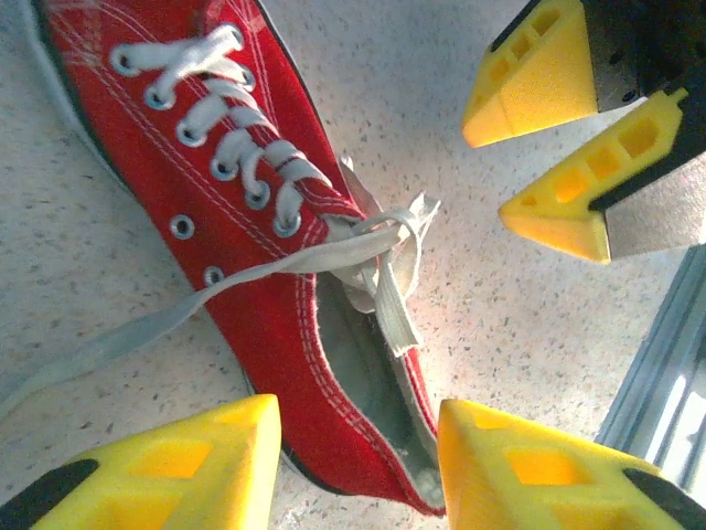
[request] Tell me how far into the scene pixel [656, 265] sits, measured from the camera.
[reply] ~0.330 m.
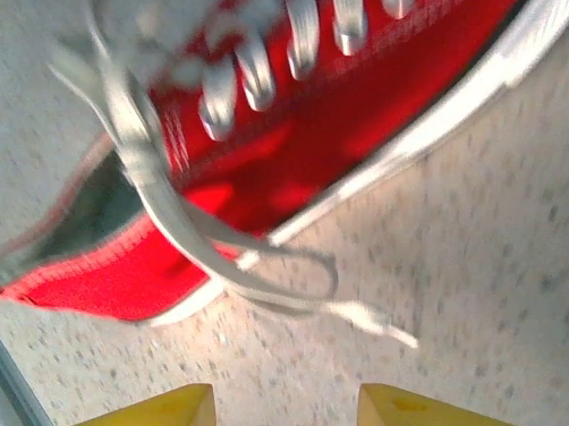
[request] Tell me how far into the scene pixel [28, 301] sits, measured from the camera.
[reply] ~0.155 m.
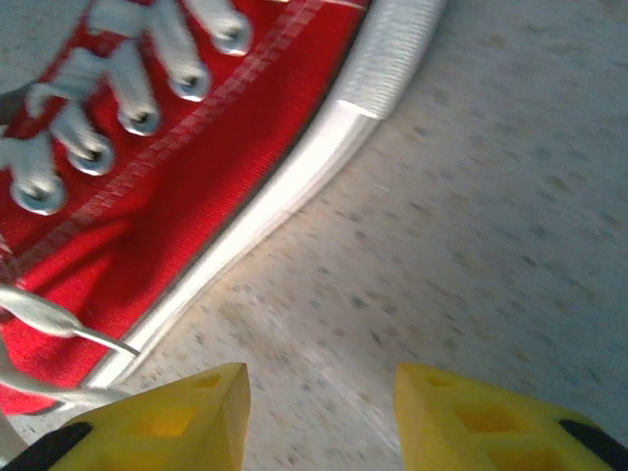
[request] Tell me how far into the scene the sole @ [294, 196] sits, measured from the camera.
[reply] ~0.114 m.
